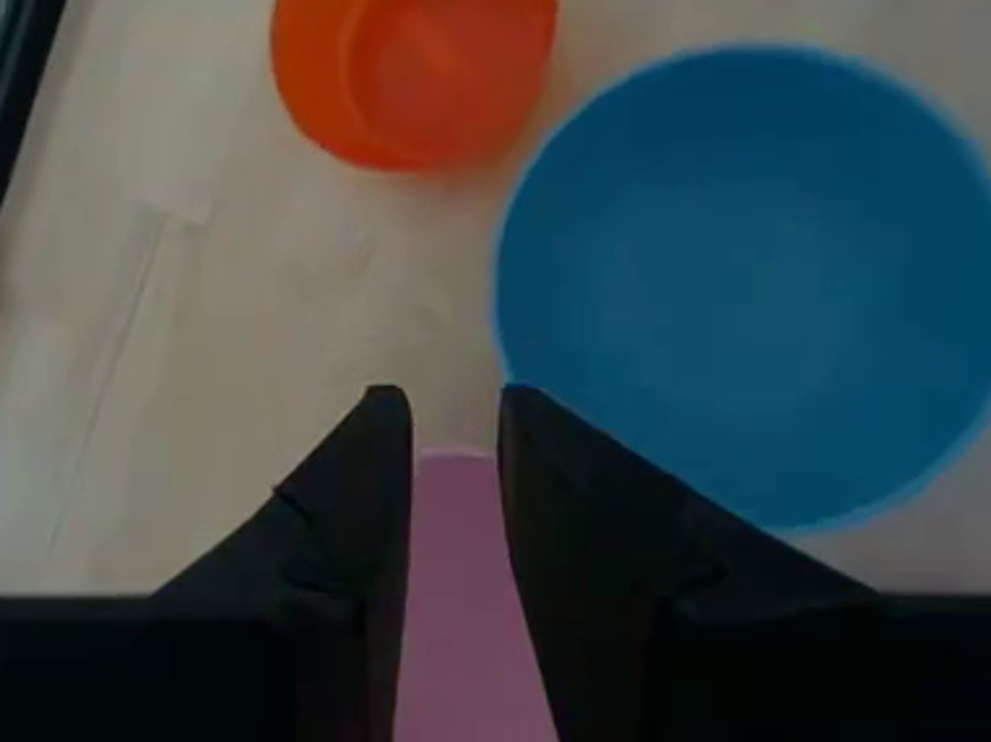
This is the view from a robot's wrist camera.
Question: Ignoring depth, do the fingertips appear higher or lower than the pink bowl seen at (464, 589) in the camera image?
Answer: In the camera image, the fingertips appear higher than the pink bowl seen at (464, 589).

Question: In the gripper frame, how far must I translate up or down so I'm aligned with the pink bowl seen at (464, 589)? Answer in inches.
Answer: The up/down move of the end effector in its own frame that lines it up with the pink bowl seen at (464, 589) is 6.7 in down.

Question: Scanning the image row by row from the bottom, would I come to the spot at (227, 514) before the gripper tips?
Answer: Yes.

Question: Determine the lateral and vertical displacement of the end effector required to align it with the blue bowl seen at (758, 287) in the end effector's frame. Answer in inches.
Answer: Shift 4.8 in to the right and 1.9 in down.

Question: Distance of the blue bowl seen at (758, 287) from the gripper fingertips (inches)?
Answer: It's 9.0 in.

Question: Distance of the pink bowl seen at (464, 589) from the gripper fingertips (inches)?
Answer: It's 9.5 in.

